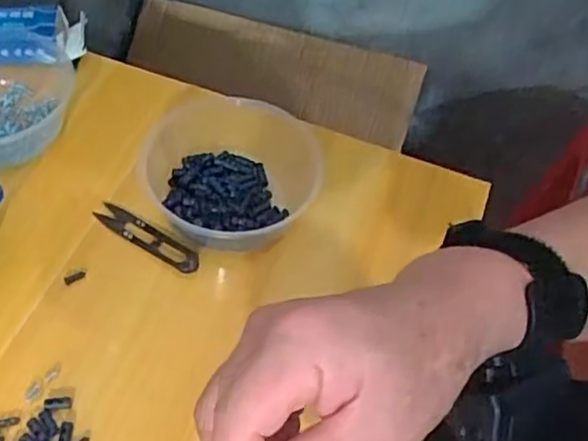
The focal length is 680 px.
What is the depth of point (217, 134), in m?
0.524
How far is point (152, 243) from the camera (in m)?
0.547
